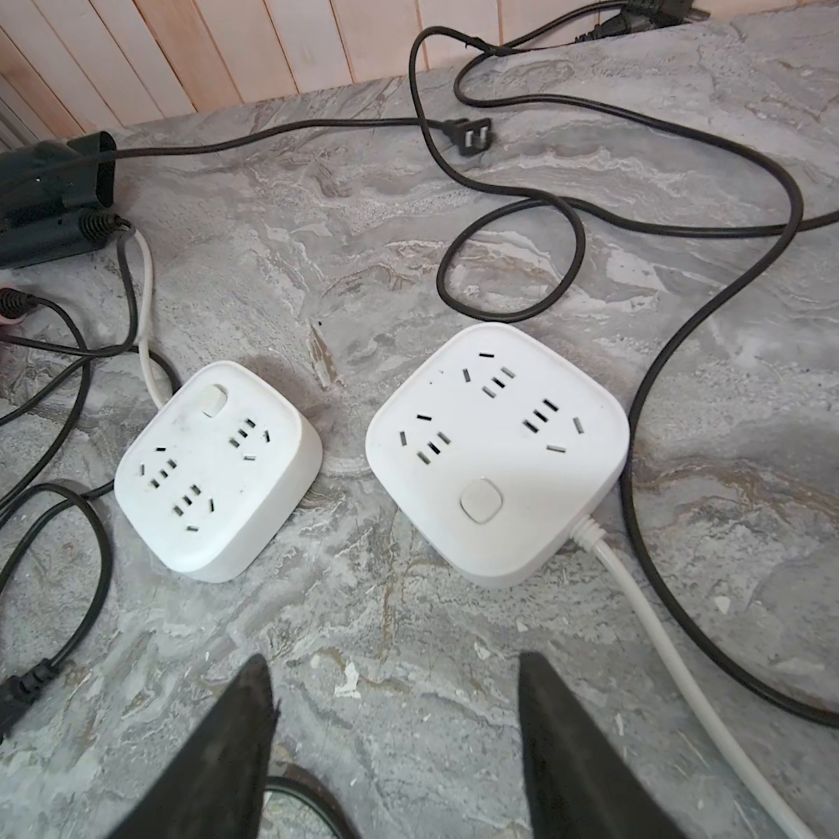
To face the loose plug near [472, 135] head-on, the hand should translate 53 mm to the right and 105 mm up.
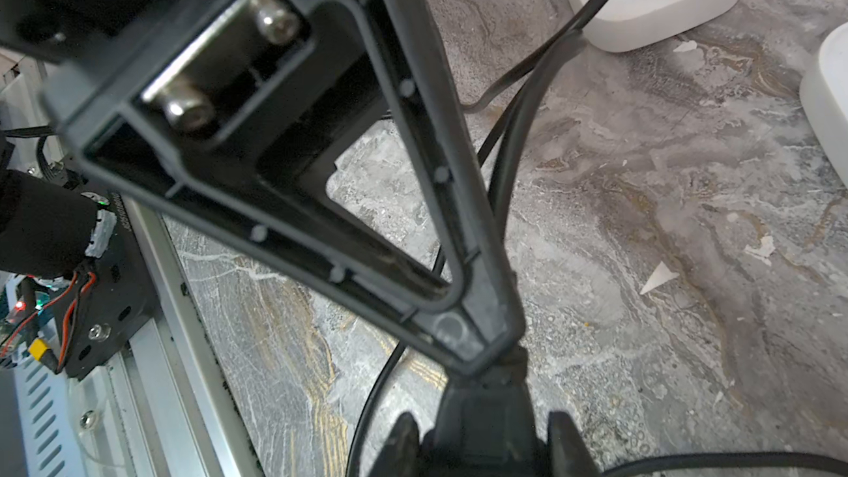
To face the black plug near [480, 432] head-on, the hand should translate 2 mm to the left and 7 mm up.
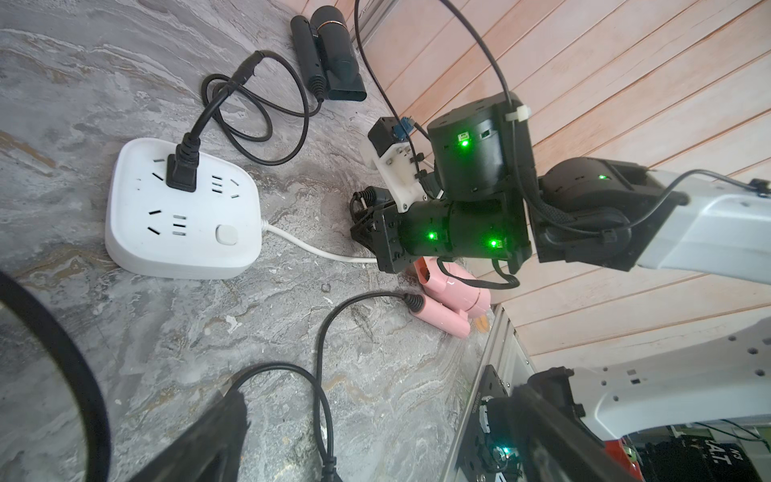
To face the power strip near [179, 216] head-on, the hand should translate 144 mm to the left and 18 mm up.
